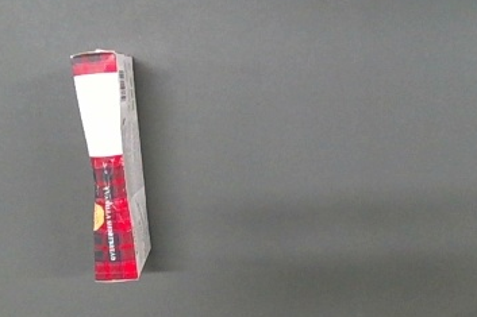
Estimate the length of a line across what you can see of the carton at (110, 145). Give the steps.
True size ~ 21.3 cm
Opposite edges: (100, 49), (126, 281)
Apparent size = sqrt((126 - 100)**2 + (281 - 49)**2) = 233 px
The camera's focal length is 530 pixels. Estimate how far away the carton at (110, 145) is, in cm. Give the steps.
Distance = focal length * true size / apparent size = 530 * 21.3 / 233 = 48.5 cm
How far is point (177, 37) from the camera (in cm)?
51.3
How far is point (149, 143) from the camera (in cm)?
53.3
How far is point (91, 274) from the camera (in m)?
0.571
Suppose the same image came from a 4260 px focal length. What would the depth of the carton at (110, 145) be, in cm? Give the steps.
Distance = focal length * true size / apparent size = 4260 * 21.3 / 233 = 389.4 cm
